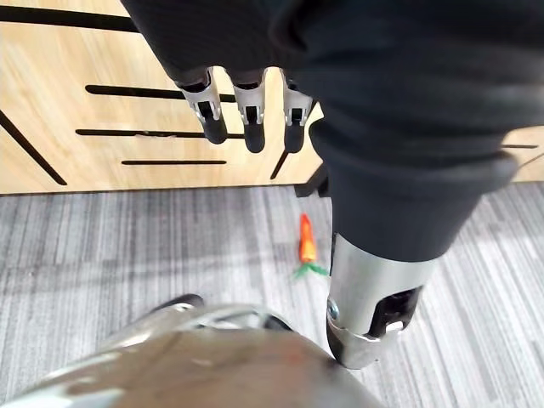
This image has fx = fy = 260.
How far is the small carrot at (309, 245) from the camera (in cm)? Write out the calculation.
Physical span ~ 15.5 cm
Edges: (308, 216), (311, 270)
Apparent span = sqrt((311 - 308)**2 + (270 - 216)**2) = 54 px
Depth = focal length * physical span / apparent span = 260 * 15.5 / 54 = 74.6 cm
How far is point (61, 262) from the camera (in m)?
0.561
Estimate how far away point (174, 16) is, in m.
0.065
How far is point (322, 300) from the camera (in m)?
0.679
